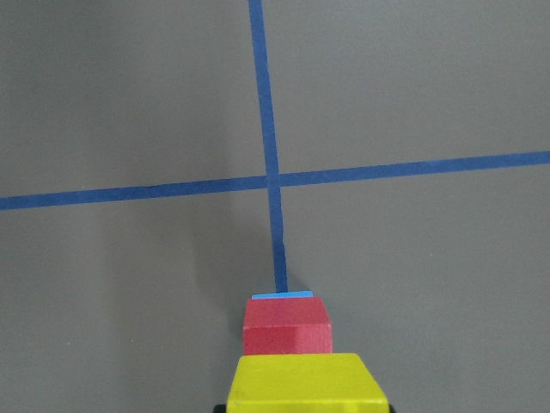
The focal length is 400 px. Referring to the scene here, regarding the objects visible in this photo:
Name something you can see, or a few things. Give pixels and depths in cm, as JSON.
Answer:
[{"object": "red block", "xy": [286, 327], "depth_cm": 22.9}, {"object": "yellow block", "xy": [304, 383], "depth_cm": 14.9}]

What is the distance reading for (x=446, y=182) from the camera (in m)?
0.313

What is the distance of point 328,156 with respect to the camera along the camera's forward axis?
311 millimetres

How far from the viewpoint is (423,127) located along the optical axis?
309 mm

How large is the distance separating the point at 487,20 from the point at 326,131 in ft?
0.484

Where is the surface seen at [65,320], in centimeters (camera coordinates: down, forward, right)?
(9.1, 32.3, -17.0)

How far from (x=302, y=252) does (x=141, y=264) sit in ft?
0.422

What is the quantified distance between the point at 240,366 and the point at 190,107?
20.9 cm

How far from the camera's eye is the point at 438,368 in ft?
1.076

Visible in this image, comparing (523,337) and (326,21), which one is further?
(523,337)

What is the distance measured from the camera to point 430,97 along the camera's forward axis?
1.007 feet

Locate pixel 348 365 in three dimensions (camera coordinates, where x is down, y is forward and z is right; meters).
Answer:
(0.064, 0.162, 0.030)

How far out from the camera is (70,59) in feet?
0.993

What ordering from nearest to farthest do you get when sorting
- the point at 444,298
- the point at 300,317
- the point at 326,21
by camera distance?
1. the point at 300,317
2. the point at 326,21
3. the point at 444,298

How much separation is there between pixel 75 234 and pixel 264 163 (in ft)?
0.526

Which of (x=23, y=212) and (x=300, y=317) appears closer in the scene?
(x=300, y=317)

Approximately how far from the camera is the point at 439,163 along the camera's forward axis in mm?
312

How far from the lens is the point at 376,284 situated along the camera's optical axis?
321 millimetres
